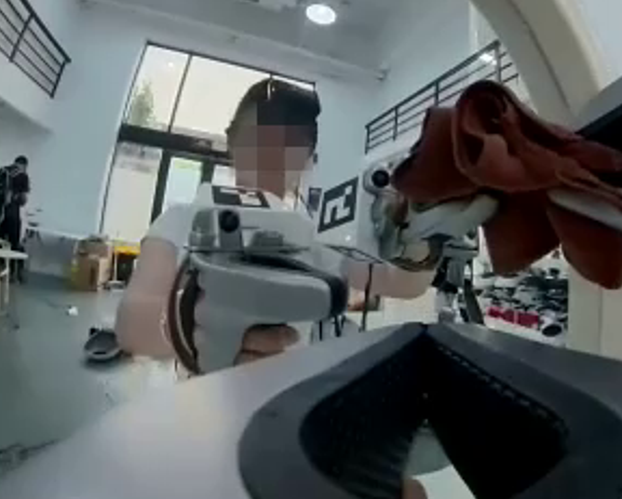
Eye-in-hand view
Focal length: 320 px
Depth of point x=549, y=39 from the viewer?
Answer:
15.5 centimetres.
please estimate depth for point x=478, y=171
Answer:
12.5 centimetres.
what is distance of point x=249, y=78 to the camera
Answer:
602.7 centimetres.
